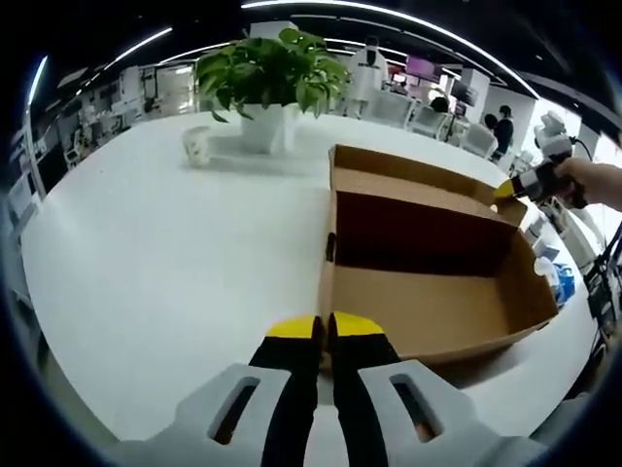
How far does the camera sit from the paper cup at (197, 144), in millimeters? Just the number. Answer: 373
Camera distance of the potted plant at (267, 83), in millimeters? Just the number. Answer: 335
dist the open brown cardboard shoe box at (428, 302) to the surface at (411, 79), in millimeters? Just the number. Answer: 3527
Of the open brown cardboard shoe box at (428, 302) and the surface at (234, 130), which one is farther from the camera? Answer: surface at (234, 130)
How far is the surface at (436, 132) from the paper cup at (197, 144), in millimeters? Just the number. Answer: 2877
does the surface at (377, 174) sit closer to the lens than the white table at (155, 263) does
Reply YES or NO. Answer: NO
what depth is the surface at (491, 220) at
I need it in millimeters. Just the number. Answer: 207
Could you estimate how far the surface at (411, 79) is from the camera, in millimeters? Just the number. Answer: 2423
